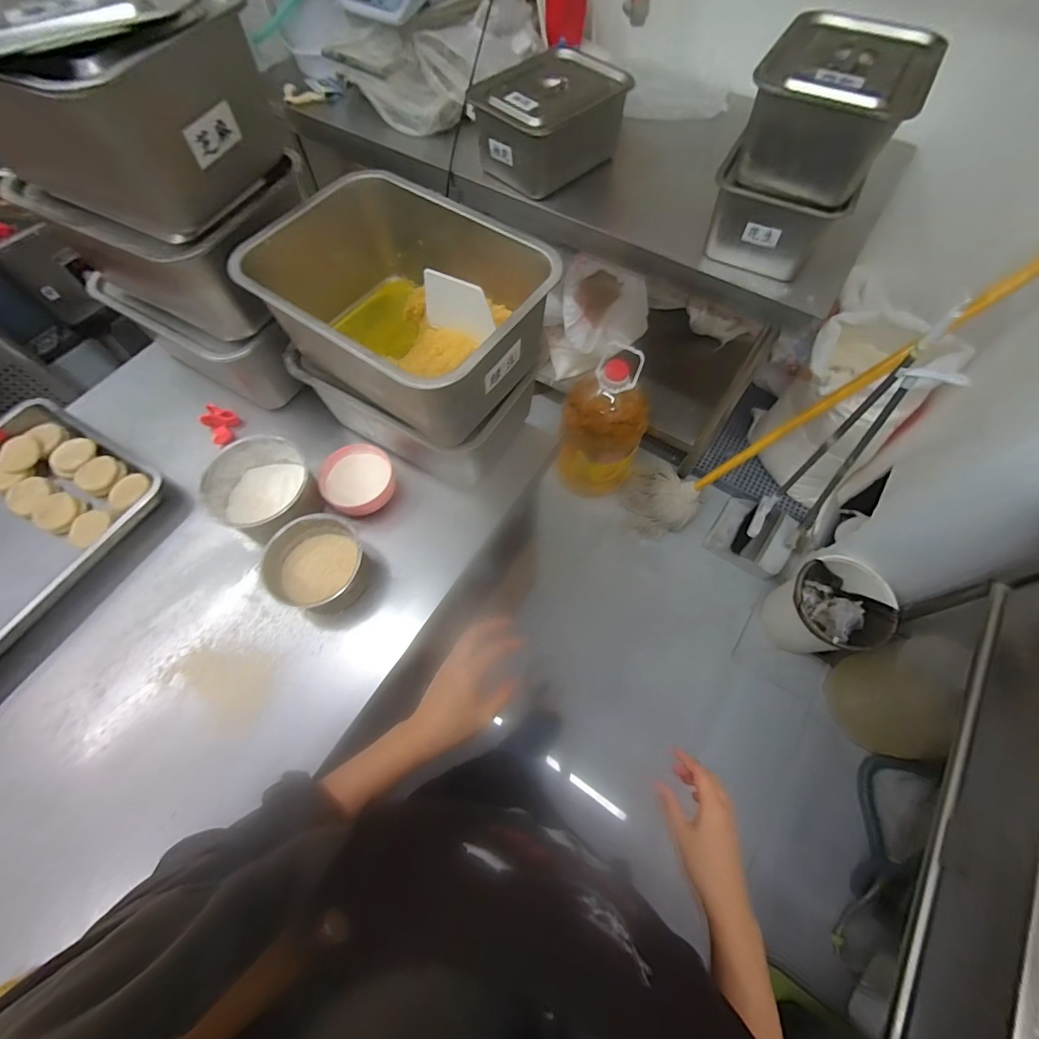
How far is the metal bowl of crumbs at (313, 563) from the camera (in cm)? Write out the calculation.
Endpoints: (259, 567), (366, 567)
True size ~ 15.1 cm
Apparent size = 366 - 259 = 107 px
Focal length ~ 450 px
Depth = focal length * true size / apparent size = 450 * 15.1 / 107 = 63.5 cm
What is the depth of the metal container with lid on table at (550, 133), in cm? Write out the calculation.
Endpoints: (467, 101), (626, 101)
True size ~ 38.0 cm
Apparent size = 626 - 467 = 159 px
Depth = focal length * true size / apparent size = 450 * 38.0 / 159 = 107.5 cm
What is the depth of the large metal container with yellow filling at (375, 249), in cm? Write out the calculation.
Endpoints: (276, 221), (524, 379)
True size ~ 39.0 cm
Apparent size = sqrt((524 - 276)**2 + (379 - 221)**2) = 294 px
Depth = focal length * true size / apparent size = 450 * 39.0 / 294 = 59.7 cm
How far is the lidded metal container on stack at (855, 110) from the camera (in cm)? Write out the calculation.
Endpoints: (861, 17), (812, 207)
True size ~ 35.5 cm
Apparent size = sqrt((861 - 812)**2 + (207 - 17)**2) = 196 px
Depth = focal length * true size / apparent size = 450 * 35.5 / 196 = 81.5 cm
